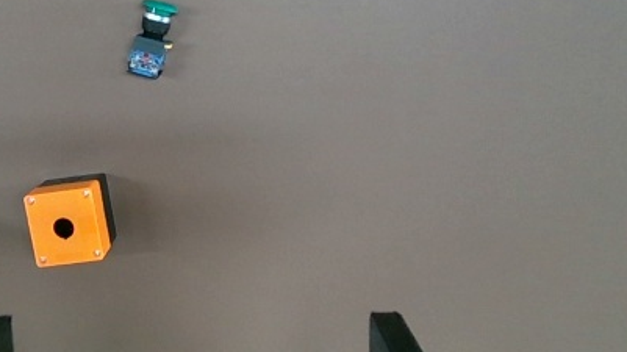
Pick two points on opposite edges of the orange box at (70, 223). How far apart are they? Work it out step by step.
Physical span ≈ 8.6 cm
Edges: (63, 179), (77, 261)
Span in the image = √((77 - 63)² + (261 - 179)²) = 83 px
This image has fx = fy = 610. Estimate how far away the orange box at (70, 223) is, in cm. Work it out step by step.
Distance = focal length × physical span / span in the image = 610 × 8.6 / 83 = 63.2 cm
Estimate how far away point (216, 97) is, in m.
0.660
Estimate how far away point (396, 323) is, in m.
0.140
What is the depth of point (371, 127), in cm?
65.7
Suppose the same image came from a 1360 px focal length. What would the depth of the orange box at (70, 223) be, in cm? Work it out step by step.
Distance = focal length × physical span / span in the image = 1360 × 8.6 / 83 = 140.9 cm
